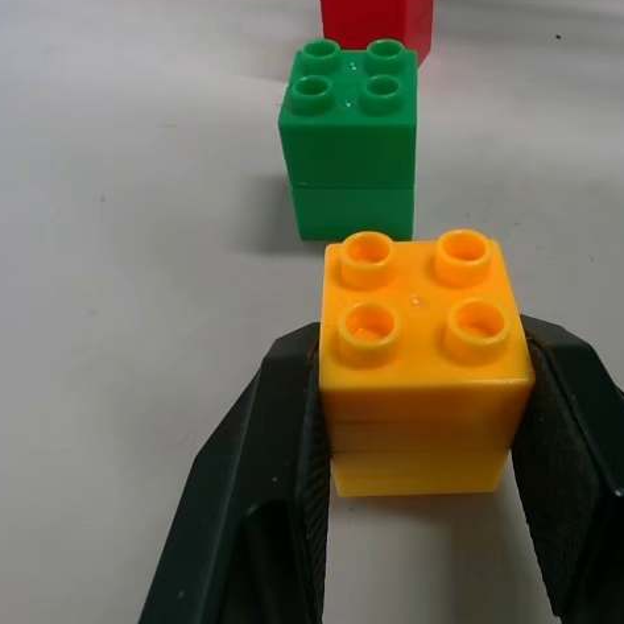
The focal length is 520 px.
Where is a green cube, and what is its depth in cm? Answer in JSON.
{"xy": [347, 144], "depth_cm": 11.7}
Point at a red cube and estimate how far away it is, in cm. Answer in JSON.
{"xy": [377, 19], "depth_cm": 16.1}
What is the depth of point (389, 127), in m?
0.113
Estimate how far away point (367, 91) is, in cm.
11.4
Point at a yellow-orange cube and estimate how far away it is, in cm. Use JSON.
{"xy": [424, 362], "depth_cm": 7.6}
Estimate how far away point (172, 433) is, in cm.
10.9
